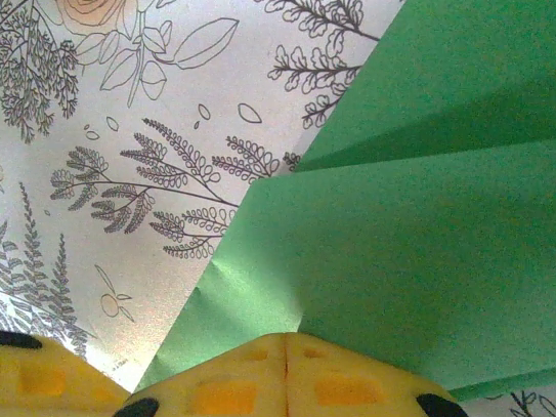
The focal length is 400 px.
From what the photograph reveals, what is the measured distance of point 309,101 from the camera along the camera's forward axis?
0.082m

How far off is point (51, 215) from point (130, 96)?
0.059 metres

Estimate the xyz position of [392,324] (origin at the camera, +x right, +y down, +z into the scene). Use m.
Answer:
(0.022, 0.022, 0.077)

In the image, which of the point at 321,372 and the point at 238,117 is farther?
the point at 238,117

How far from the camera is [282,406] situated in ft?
0.202

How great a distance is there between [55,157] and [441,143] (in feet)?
0.394

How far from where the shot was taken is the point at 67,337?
147 mm

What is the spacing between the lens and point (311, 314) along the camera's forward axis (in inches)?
3.43

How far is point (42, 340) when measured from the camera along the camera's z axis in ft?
0.348

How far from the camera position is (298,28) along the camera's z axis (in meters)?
0.080

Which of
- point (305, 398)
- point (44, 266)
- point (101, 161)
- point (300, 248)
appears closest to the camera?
point (305, 398)

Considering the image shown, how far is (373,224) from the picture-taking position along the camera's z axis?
76 millimetres

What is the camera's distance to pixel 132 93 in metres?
0.108

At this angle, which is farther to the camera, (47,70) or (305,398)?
(47,70)

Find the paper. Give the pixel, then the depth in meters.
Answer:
(432,233), 0.070 meters

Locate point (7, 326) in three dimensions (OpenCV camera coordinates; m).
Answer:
(-0.115, 0.050, 0.171)

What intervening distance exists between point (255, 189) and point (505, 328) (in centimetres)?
5.6
